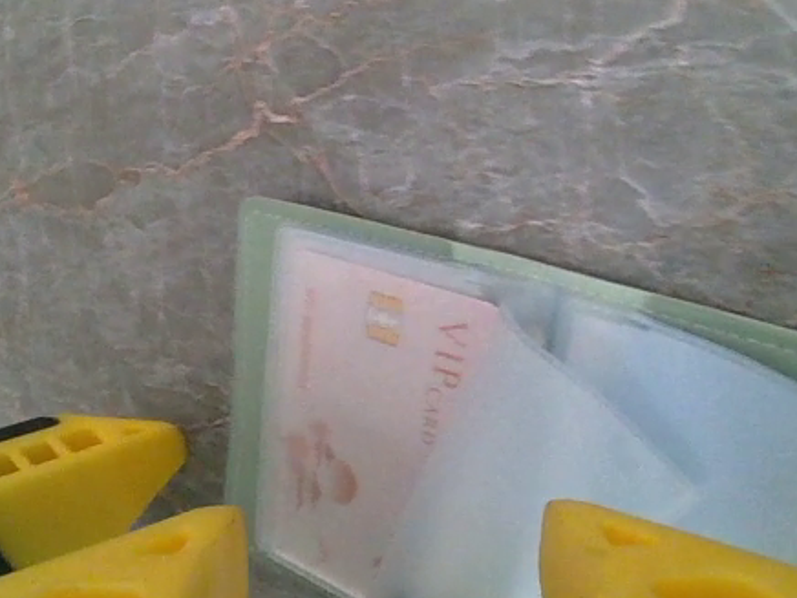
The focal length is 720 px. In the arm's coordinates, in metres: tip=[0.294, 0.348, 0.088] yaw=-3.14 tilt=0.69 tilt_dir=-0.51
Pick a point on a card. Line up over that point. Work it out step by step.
Card: at (377, 348)
Going straight down, the gripper lands at: (566, 410)
Error right in the picture ≈ -0.045 m
Error up in the picture ≈ 0.006 m
Picture right, in the arm's axes = (cos(yaw), sin(yaw)) = (cos(-3.14), sin(-3.14)) = (-1.000, -0.002)
Picture up, in the arm's axes = (-sin(yaw), cos(yaw)) = (0.002, -1.000)
Move = error right * picture right + error up * picture up = -0.045 * (-1.000, -0.002) + 0.006 * (0.002, -1.000) = (0.045, -0.006) m
Target = tip + move = (0.294, 0.348) + (0.045, -0.006) = (0.339, 0.342) m
Length of the move = sqrt(0.045^2 + (-0.006)^2) = 0.045 m
Lined up to begin with (within 0.02 m)? 0.045 >= 0.02, so no
